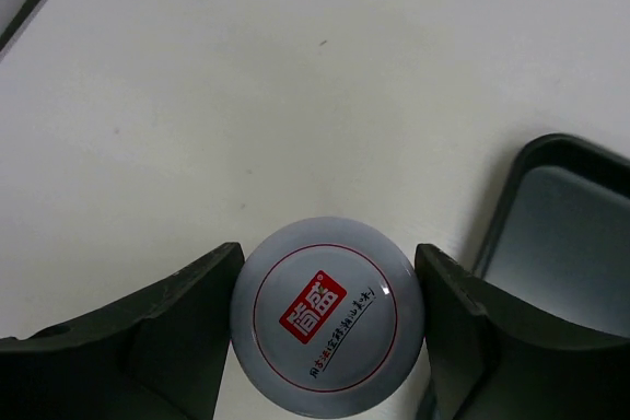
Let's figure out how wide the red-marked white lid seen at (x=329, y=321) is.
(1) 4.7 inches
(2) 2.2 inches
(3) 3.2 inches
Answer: 2
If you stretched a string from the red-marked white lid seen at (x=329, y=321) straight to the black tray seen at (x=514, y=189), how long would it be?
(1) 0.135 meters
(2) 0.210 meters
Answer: 2
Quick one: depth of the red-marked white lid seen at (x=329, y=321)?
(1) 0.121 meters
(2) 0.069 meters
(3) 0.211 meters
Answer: 1
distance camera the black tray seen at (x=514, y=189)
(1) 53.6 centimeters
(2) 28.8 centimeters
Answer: 2
